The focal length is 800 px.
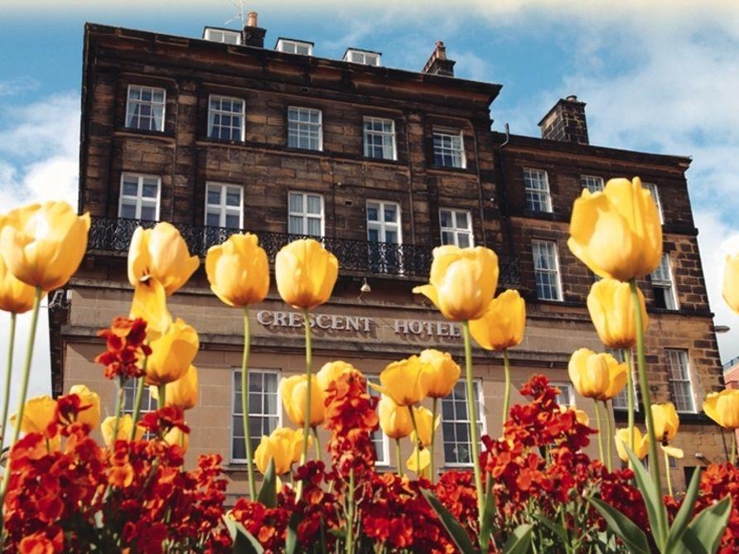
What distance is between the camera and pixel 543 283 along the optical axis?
23148mm

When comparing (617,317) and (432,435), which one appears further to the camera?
(432,435)

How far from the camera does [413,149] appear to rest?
22.1 m

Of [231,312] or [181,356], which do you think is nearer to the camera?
[181,356]

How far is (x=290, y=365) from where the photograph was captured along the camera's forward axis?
15.1 meters

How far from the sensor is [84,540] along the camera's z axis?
6.73ft

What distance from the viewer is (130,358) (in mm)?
2170

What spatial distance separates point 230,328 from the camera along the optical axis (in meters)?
15.0

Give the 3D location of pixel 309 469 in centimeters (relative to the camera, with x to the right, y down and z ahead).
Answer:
(-19, 61, 253)

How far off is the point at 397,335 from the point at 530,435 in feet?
44.8

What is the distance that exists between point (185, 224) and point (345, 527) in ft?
56.1

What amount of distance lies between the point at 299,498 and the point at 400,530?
40 cm

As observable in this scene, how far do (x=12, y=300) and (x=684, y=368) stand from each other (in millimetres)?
23311

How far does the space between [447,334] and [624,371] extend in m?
13.4

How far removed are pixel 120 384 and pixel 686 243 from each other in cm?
2549

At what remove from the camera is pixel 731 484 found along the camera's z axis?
10.5 feet

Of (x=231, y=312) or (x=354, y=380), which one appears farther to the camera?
(x=231, y=312)

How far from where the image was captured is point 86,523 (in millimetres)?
2048

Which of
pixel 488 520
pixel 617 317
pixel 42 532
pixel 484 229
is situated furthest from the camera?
pixel 484 229

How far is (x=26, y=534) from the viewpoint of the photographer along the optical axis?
78.7 inches

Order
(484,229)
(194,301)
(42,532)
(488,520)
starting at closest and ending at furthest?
(42,532), (488,520), (194,301), (484,229)

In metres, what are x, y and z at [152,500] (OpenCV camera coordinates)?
(-0.59, 0.60, 2.16)

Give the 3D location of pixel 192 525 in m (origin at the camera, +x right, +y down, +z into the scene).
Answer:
(-0.56, 0.79, 2.55)
